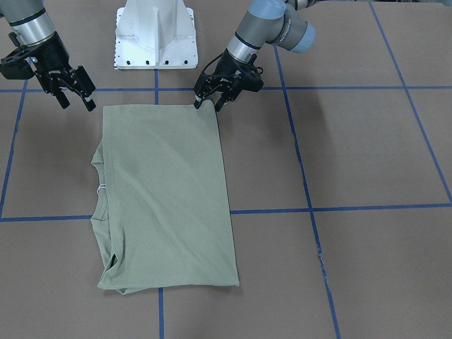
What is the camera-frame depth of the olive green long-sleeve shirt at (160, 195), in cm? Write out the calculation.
Opposite edges: (93, 200), (227, 190)
Real size ≈ 35.0 cm
Size in the image = sqrt((227 - 93)^2 + (200 - 190)^2) = 134 px
Focal length ≈ 320 px
Depth = focal length * real size / size in the image = 320 * 35.0 / 134 = 83.6 cm
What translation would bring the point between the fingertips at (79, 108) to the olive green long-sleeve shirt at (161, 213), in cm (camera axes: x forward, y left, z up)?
3.0, -19.5, -25.6
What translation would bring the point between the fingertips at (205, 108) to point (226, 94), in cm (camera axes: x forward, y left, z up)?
-4.1, -5.5, 3.0
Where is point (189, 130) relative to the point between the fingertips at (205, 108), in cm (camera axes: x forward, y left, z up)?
-2.7, 5.0, -6.7
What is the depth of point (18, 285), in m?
0.75
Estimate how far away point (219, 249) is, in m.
0.78
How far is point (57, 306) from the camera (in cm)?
73.4
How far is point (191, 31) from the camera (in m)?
1.06
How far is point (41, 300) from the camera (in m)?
0.74
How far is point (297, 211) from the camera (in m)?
0.85
